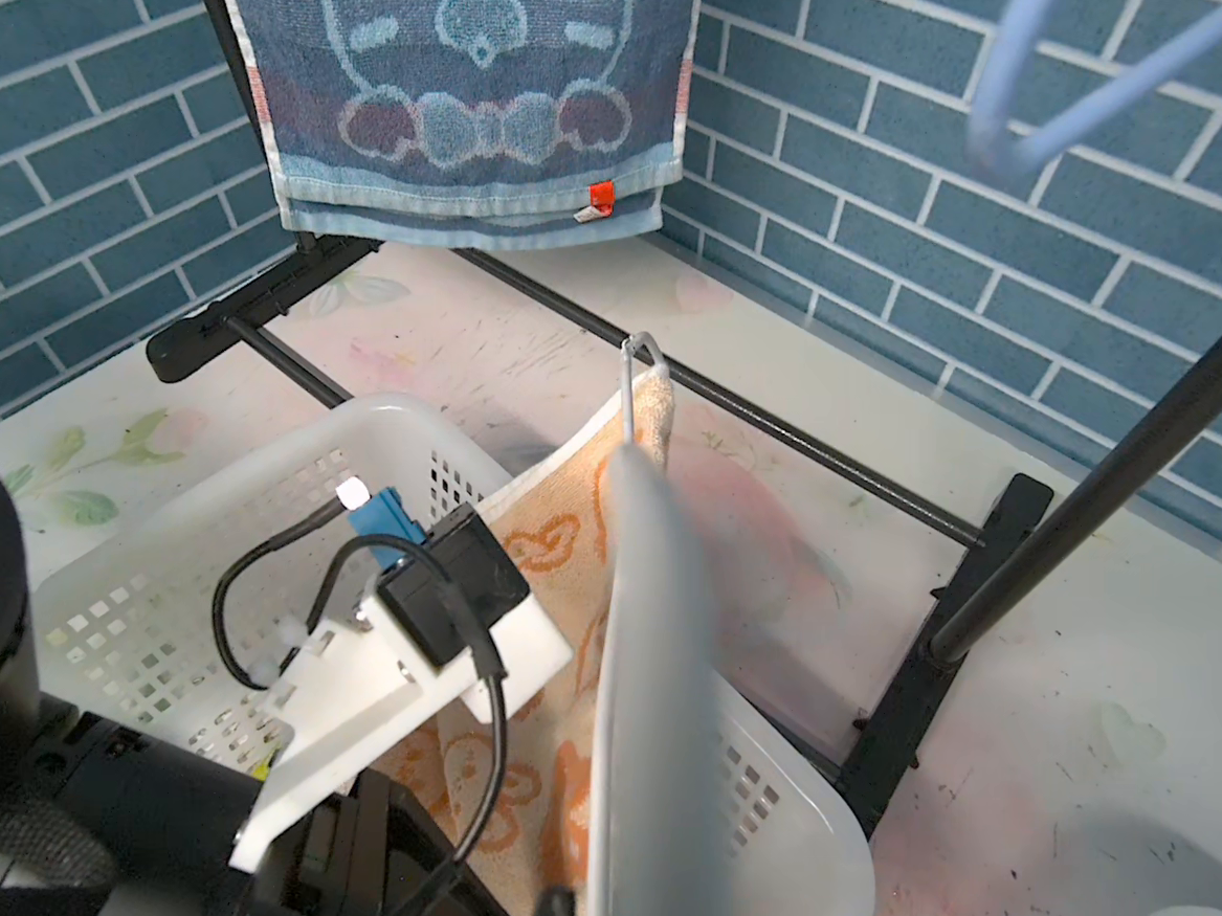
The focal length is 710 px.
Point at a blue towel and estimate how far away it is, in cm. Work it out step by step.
Pixel: (461, 5)
Edges: (245, 53), (690, 53)
Size in the image = 690 − 245 = 445 px
Real size ≈ 23.0 cm
Depth = focal length × real size ÷ size in the image = 710 × 23.0 ÷ 445 = 36.7 cm
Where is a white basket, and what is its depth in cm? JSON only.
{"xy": [119, 611], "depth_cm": 36.1}
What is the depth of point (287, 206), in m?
0.429
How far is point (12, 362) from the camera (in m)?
0.583
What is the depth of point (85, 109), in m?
0.532
